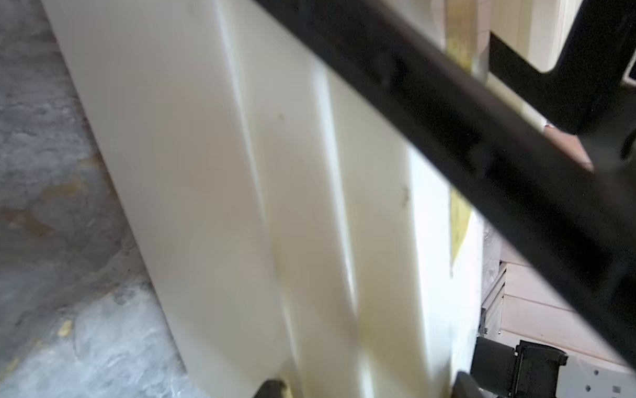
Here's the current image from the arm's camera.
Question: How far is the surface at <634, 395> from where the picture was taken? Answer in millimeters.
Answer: roughly 319 mm

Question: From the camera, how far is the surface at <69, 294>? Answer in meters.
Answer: roughly 0.109 m

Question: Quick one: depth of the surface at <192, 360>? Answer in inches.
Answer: roughly 5.2 in

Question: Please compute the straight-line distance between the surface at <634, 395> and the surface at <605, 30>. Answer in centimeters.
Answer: roughly 39.8 cm

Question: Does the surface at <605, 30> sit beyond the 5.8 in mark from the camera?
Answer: no

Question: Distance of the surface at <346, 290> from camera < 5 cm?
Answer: no

